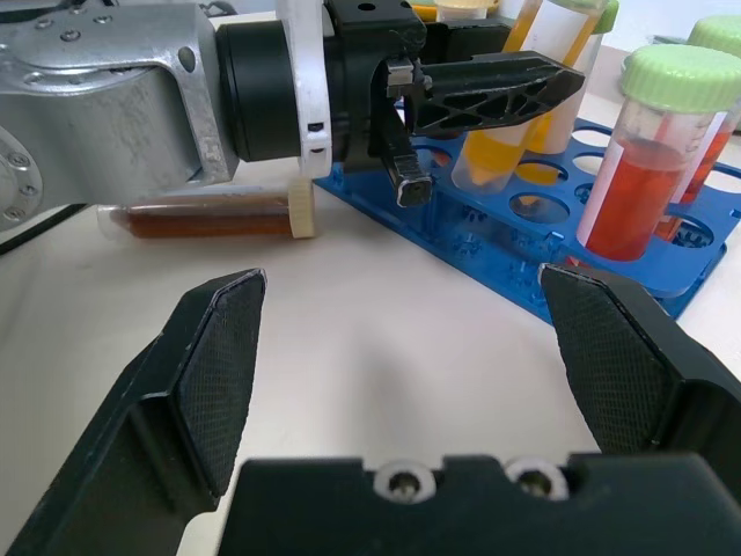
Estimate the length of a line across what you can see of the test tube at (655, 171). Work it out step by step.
Real span ≈ 7.5 cm
Endpoints: (629, 261), (693, 46)
Span in the image = √((693 − 629)² + (261 − 46)²) = 224 px
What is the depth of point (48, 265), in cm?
23.2
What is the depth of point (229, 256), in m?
0.237
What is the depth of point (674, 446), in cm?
6.5
